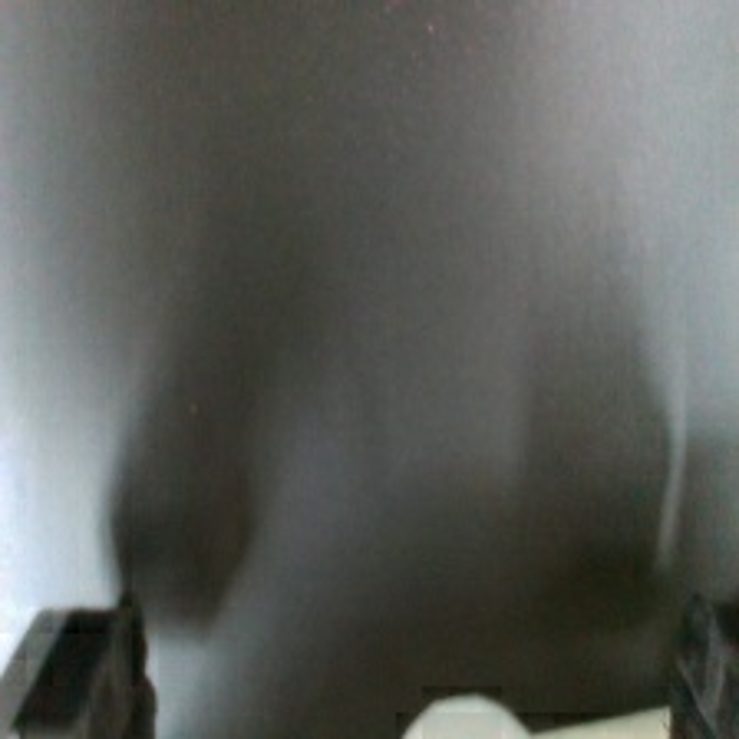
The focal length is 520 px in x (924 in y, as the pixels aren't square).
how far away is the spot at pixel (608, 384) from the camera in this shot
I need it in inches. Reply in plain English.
The z-distance from the camera to the spot at pixel (608, 384) is 3.3 inches.
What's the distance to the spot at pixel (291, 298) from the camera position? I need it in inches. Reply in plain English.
Measured from the camera, the spot at pixel (291, 298) is 3.0 inches away.
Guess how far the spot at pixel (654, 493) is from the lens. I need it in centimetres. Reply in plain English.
The spot at pixel (654, 493) has a depth from the camera of 8.8 centimetres.
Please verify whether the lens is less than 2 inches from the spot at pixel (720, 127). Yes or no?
No
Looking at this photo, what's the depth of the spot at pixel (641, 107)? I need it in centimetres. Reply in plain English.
Looking through the camera, the spot at pixel (641, 107) is about 7.4 centimetres away.
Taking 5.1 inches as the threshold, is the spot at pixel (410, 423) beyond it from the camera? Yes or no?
No
